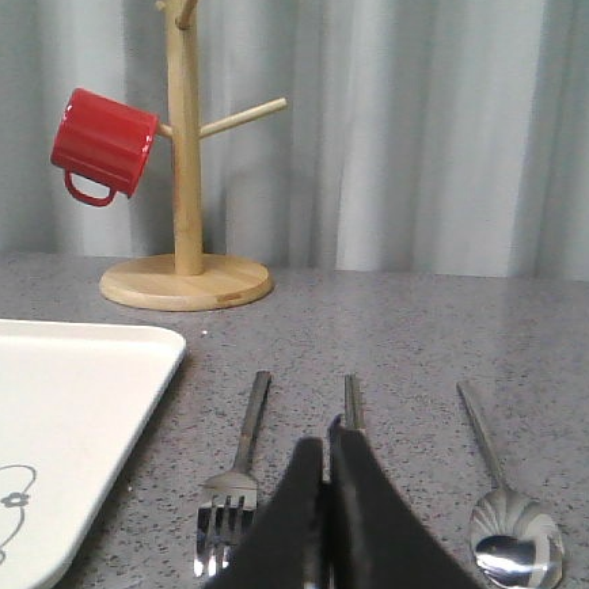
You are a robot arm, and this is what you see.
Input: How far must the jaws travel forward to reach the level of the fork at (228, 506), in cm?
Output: The fork at (228, 506): 12.9 cm.
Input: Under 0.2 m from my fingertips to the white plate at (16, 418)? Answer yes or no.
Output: no
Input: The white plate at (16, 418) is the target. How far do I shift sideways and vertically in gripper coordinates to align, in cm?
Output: Shift 16.5 cm left and 11.2 cm down.
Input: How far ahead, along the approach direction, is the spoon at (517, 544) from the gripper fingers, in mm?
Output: 123 mm in the pointing direction.
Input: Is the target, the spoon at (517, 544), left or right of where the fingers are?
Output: Going by the photo, right.
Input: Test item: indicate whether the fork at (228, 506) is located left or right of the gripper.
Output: It's left for the fork at (228, 506).
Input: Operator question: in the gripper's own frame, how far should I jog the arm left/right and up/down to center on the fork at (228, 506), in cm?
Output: Aligning the claw with the fork at (228, 506) in the gripper's own frame takes 4.1 cm left and 10.4 cm down.
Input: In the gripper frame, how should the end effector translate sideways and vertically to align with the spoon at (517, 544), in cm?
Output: It's 7.7 cm right and 11.7 cm down in the gripper's frame.
